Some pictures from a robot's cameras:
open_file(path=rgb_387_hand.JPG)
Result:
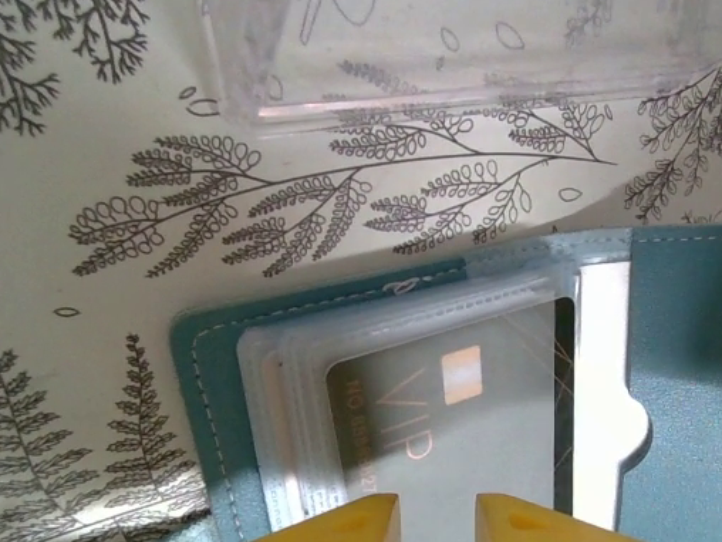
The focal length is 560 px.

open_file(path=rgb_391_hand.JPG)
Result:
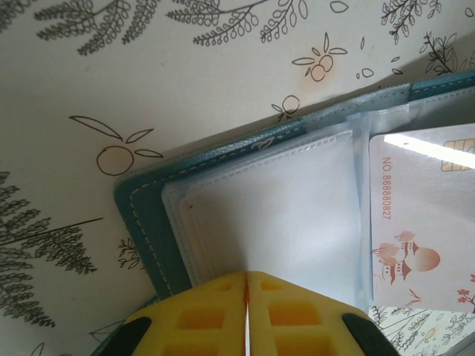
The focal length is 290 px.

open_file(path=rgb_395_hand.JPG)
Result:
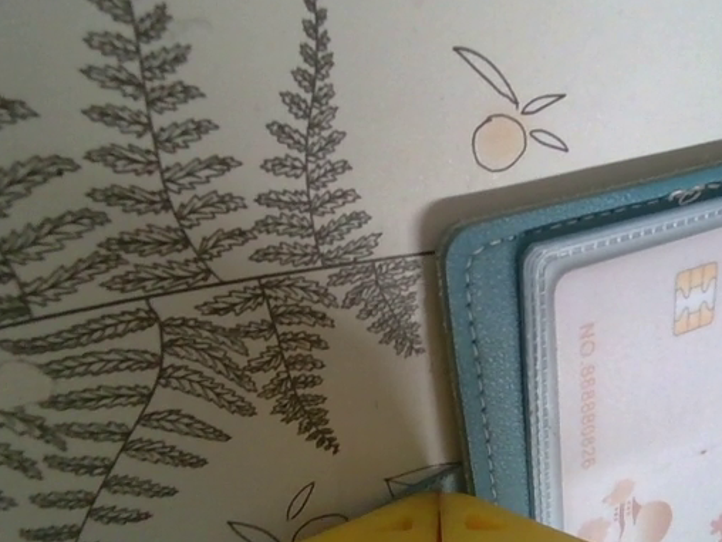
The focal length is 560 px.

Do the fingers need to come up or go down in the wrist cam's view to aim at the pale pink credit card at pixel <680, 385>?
Should be up.
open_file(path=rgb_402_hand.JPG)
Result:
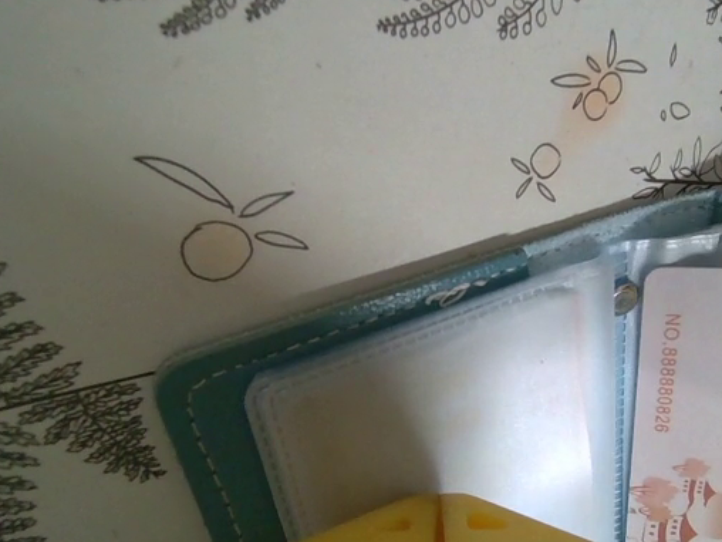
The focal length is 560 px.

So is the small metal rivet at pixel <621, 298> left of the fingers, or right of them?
From what I can see, right.
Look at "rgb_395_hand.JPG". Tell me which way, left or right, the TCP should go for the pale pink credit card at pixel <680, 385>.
Hmm, right.
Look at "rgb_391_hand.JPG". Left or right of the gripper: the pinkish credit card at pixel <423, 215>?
right
